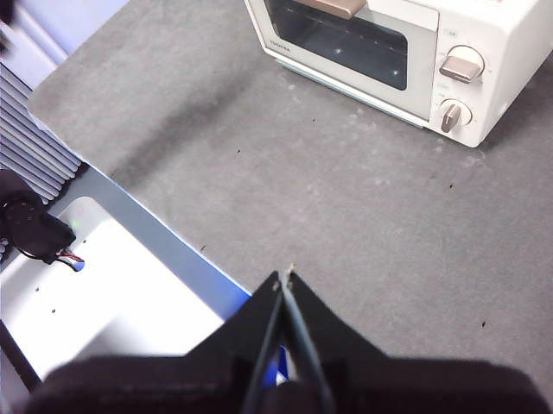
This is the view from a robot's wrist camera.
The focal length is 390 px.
- How far is the desk near (259, 172) from where the picture was taken?
A: 280 millimeters B: 562 millimeters
- B
- The spot at pixel (120, 157) is it farther from camera than the spot at pixel (509, 316)?
A: No B: Yes
- B
- What's the distance from my viewpoint to the spot at pixel (256, 180)?
A: 842 millimeters B: 559 millimeters C: 1270 millimeters D: 1916 millimeters
- B
- Of the spot at pixel (350, 172) and the oven near (389, 51), which lies nearer to the camera?
A: the spot at pixel (350, 172) B: the oven near (389, 51)
- B
- Please tell me the depth of the spot at pixel (421, 206) as seen from the camera.
A: 258 millimeters B: 480 millimeters
- B
- depth from camera for the spot at pixel (417, 19)
A: 606 millimeters B: 370 millimeters
- B
- What is the direct line distance between the oven near (389, 51) and the desk near (259, 172)?
A: 680 millimeters B: 233 millimeters C: 399 millimeters D: 137 millimeters
- B
- What's the depth to the spot at pixel (11, 210)?
A: 478 millimeters B: 705 millimeters
- A
